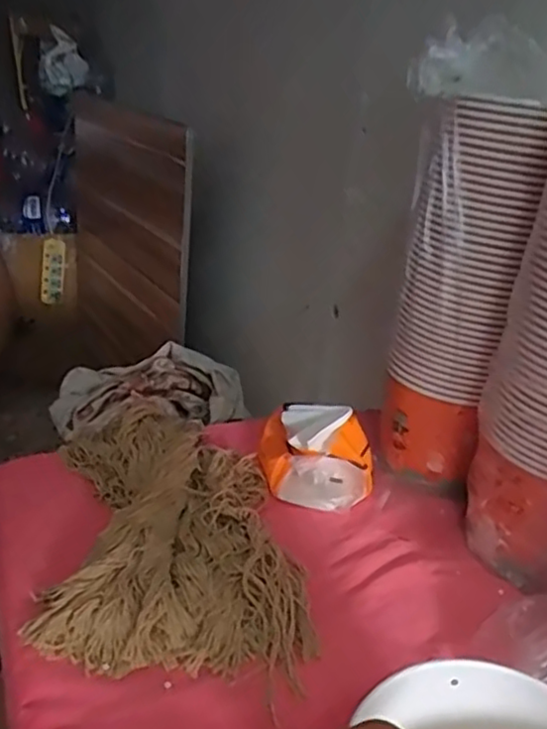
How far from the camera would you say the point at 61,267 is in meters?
2.33

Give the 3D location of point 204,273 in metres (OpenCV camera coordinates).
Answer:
(-0.184, -0.243, 1.791)

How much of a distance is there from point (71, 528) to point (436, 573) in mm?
368

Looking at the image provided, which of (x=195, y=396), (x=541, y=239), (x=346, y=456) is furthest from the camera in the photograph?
(x=195, y=396)

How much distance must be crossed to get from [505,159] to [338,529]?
40.4 cm

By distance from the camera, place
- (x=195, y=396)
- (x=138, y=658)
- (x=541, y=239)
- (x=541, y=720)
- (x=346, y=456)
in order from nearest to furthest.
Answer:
(x=541, y=720) → (x=138, y=658) → (x=541, y=239) → (x=346, y=456) → (x=195, y=396)

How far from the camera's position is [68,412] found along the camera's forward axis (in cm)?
142.2

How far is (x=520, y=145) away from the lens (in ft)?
2.03

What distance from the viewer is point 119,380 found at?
1397mm

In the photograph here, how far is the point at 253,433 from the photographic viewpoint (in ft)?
2.85

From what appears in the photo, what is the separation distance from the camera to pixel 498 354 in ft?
2.10

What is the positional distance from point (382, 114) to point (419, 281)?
2.439 feet

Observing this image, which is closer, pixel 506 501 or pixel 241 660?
pixel 241 660

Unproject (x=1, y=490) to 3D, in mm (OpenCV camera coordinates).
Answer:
(-292, 136, 716)

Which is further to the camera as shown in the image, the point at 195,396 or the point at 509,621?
the point at 195,396

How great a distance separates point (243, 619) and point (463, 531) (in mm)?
288

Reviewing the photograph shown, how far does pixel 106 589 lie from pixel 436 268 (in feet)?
1.45

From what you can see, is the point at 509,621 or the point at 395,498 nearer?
the point at 509,621

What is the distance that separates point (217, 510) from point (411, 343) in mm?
282

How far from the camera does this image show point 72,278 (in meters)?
2.40

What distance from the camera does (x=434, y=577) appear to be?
645mm

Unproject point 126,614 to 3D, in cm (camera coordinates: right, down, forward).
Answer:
(-12.1, 20.6, 54.3)

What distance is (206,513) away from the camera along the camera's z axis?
2.055 feet
